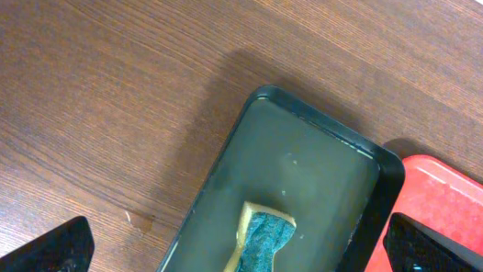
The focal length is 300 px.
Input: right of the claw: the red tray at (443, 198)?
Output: Yes
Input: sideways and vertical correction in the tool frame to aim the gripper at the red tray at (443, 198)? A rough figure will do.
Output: 25 centimeters right, 17 centimeters down
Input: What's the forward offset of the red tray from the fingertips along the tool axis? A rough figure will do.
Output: 21 centimeters
